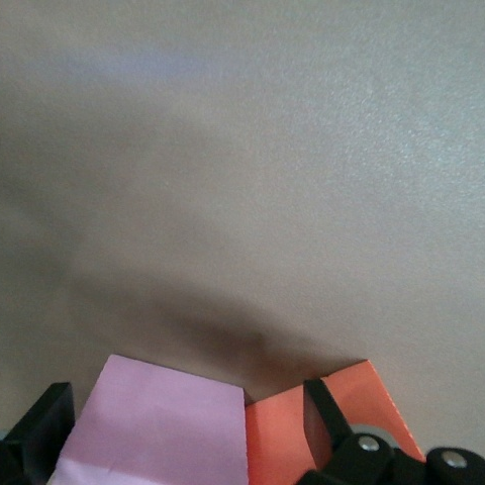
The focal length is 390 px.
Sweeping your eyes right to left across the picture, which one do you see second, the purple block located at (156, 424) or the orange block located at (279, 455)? the purple block
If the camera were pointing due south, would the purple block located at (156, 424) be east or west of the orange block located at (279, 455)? east
